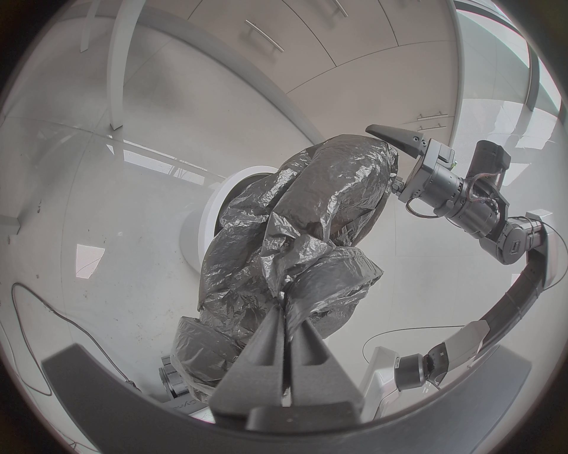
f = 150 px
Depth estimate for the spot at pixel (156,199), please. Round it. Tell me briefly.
Somewhere near 28 centimeters.
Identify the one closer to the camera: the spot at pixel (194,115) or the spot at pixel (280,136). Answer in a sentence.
The spot at pixel (194,115) is the nearer one.
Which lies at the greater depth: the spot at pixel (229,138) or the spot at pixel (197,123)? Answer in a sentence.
The spot at pixel (229,138) is further away.
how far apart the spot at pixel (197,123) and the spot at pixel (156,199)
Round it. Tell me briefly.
Somewhere around 25 centimeters.
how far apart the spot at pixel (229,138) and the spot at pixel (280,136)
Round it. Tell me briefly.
Somewhere around 28 centimeters.
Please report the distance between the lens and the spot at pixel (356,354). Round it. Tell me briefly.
Maybe 76 centimeters.
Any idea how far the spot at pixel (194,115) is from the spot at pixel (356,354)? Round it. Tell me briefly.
Somewhere around 144 centimeters.
